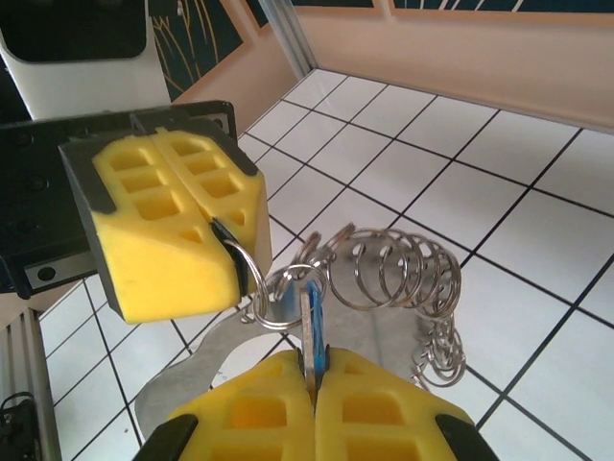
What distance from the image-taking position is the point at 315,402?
6.8 centimetres

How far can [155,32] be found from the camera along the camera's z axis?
628 millimetres

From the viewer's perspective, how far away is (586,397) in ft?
0.937

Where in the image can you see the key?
(309,322)

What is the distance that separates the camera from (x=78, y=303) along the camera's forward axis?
25.09 inches

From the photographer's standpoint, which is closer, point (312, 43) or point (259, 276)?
point (259, 276)

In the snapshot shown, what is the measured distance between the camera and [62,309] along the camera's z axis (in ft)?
2.123

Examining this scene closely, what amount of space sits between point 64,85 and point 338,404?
13.8cm

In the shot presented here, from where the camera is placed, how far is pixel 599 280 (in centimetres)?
32.8

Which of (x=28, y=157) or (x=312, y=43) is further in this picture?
(x=312, y=43)

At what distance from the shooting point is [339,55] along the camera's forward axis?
0.711 metres

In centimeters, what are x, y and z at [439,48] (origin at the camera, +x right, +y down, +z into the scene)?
(18.6, -25.9, 52.4)

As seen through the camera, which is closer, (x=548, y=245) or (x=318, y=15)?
(x=548, y=245)

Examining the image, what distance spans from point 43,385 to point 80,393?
84mm

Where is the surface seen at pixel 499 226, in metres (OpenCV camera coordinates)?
(0.204, -0.009, 0.398)

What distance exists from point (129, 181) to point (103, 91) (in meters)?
0.057

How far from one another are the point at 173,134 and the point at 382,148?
0.452 m

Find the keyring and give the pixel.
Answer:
(389, 279)

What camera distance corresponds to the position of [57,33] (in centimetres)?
12.0
